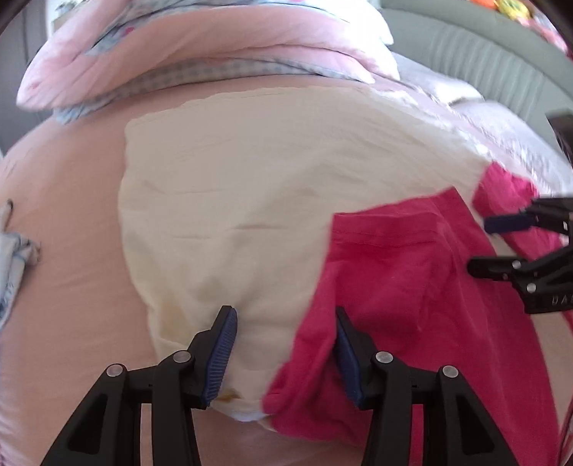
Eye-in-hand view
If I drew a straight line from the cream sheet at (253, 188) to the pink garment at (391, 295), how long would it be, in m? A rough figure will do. 0.13 meters
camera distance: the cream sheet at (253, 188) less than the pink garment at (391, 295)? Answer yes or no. no
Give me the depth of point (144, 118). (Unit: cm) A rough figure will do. 28 centimeters
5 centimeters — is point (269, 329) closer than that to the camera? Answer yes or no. no
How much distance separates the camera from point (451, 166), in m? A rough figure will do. 0.24 meters
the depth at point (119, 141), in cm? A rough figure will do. 25 centimeters
